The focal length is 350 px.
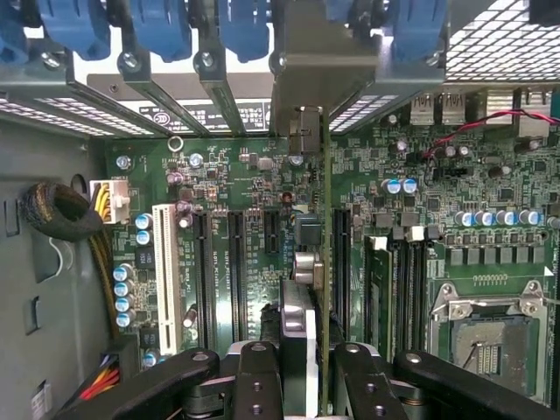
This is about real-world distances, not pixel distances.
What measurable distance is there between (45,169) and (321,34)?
0.138 metres

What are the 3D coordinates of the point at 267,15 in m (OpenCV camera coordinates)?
(-0.003, -0.048, 0.082)

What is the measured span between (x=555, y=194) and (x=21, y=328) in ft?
0.955

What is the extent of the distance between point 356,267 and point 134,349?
0.140 metres

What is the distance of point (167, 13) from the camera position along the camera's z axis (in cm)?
7.7

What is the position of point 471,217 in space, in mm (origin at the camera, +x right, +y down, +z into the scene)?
(113, 2, 201)

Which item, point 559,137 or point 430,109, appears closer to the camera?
point 430,109

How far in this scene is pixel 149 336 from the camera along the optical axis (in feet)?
0.669

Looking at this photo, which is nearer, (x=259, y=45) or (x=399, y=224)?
(x=259, y=45)

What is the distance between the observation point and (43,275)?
153mm

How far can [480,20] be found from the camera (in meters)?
0.102

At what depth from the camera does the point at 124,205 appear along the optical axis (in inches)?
7.54

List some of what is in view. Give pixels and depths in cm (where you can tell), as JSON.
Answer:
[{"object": "motherboard", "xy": [237, 237], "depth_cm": 19.9}, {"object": "gpu", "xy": [317, 263]}]

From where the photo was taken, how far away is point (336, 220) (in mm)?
201

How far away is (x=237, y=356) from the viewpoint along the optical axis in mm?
107

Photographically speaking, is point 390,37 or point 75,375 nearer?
point 390,37

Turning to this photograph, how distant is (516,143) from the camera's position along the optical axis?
0.208 metres

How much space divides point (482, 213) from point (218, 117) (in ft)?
0.531
